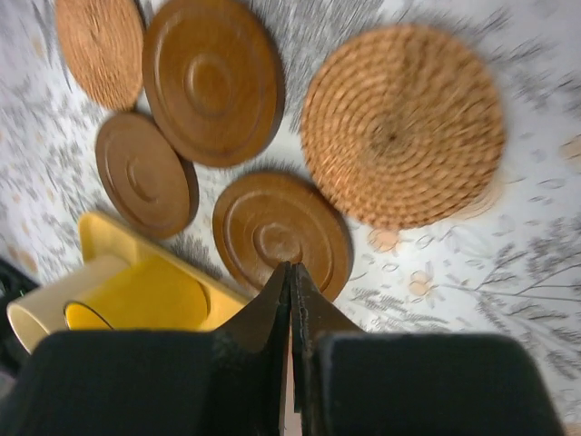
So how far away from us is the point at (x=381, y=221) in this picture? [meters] approximately 0.211 m
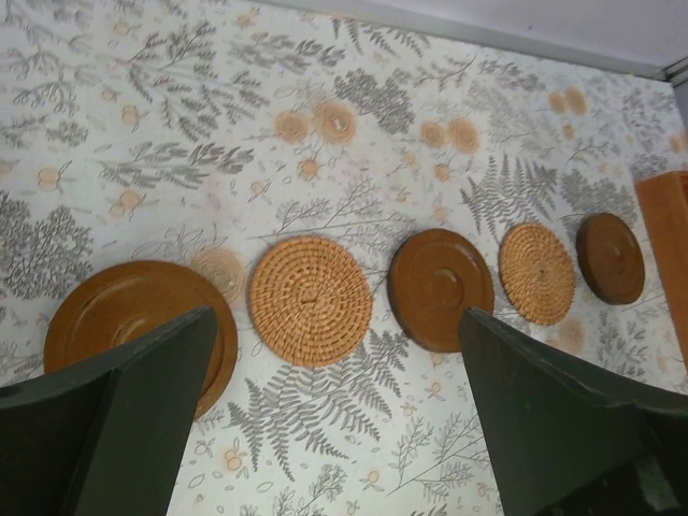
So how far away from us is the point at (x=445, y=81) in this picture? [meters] approximately 0.434 m
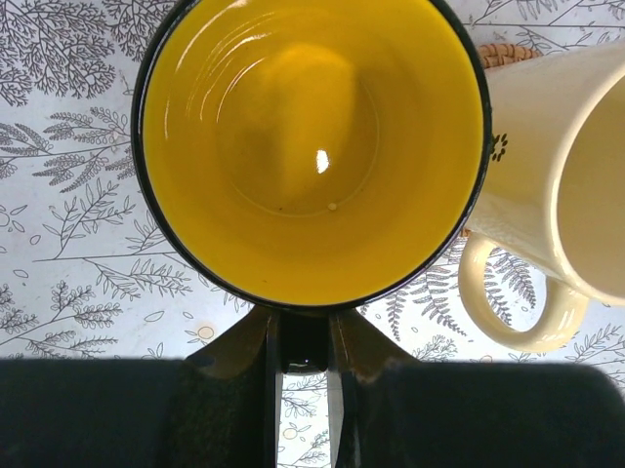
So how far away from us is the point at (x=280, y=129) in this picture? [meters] approximately 0.151 m
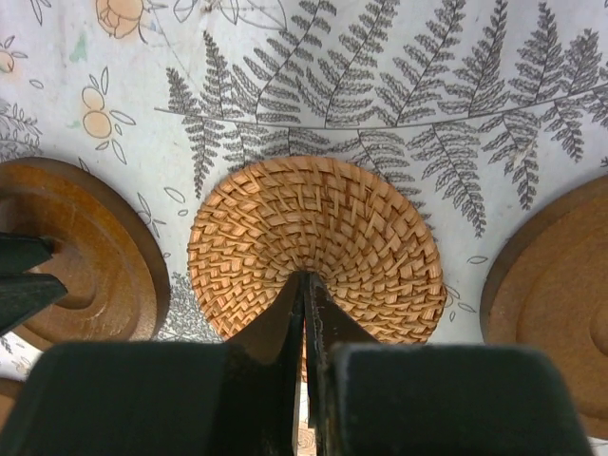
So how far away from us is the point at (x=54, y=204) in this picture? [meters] approximately 0.160 m
